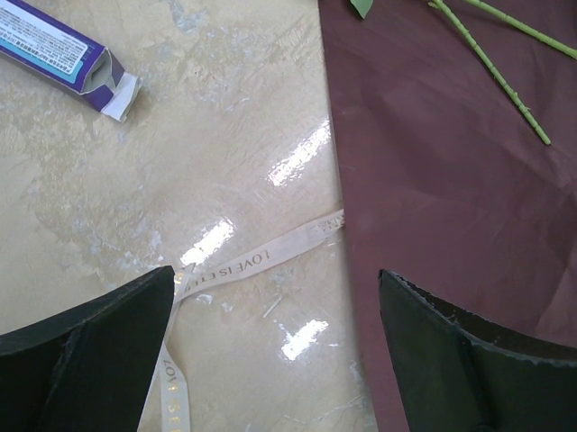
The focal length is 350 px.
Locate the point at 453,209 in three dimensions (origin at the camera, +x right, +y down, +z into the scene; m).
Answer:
(0.158, -0.010, 0.345)

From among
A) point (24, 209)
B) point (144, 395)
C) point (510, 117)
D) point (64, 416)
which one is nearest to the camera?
point (64, 416)

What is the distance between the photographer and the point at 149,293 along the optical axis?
121 mm

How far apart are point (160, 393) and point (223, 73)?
0.314m

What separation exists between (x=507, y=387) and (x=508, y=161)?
0.351 meters

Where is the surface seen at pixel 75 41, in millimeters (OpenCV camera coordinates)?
(-187, -152, 297)

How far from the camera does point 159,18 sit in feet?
1.127

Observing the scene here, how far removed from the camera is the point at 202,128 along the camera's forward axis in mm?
341

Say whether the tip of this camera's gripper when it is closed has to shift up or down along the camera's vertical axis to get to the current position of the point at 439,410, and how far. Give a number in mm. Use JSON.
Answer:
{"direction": "down", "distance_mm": 25}

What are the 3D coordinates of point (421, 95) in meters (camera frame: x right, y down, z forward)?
(0.127, -0.123, 0.349)

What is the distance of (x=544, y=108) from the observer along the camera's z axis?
0.355 meters

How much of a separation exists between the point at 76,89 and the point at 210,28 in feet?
0.454

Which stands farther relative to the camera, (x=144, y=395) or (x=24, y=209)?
(x=24, y=209)

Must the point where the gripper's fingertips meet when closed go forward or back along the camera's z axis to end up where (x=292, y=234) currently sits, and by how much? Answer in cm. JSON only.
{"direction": "forward", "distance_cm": 19.1}

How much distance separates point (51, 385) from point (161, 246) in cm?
27.4

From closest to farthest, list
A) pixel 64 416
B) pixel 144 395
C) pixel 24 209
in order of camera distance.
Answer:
pixel 64 416, pixel 144 395, pixel 24 209

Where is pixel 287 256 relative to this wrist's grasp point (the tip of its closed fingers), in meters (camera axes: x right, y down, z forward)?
(0.001, 0.011, 0.190)

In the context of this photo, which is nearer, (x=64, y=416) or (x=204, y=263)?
(x=64, y=416)

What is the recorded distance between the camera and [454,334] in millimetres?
82

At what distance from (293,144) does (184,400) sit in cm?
26.5

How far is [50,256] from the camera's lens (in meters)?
0.330

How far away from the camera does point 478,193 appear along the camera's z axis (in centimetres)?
34.8

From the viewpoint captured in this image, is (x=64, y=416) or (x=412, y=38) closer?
(x=64, y=416)

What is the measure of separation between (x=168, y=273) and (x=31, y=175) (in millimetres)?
284

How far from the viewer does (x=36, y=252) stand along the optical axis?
33.0 centimetres

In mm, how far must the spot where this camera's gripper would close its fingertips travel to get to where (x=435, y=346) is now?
74

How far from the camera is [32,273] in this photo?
1.079 ft
